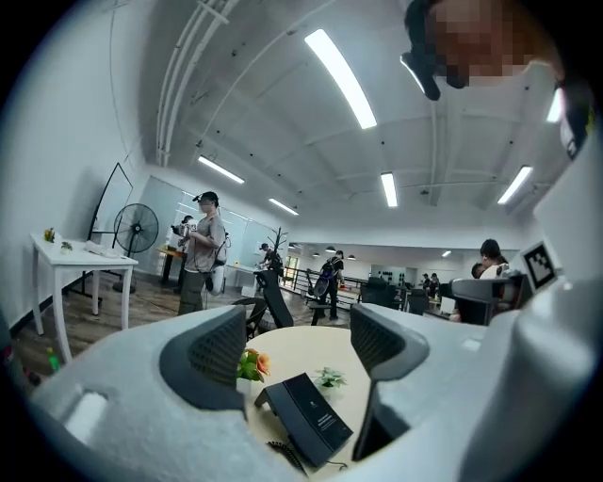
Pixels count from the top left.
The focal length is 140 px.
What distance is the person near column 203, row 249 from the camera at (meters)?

Estimated at 1.386 meters.

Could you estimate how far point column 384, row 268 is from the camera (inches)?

Its depth is about 189.2 inches.

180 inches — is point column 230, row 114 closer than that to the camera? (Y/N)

Y

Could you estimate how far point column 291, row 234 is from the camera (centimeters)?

Its depth is about 626.1 centimeters.

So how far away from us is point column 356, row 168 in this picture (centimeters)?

Maybe 329.8 centimeters.

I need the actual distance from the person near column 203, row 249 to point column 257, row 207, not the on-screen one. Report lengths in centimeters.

Best guess: 390.1 centimeters.

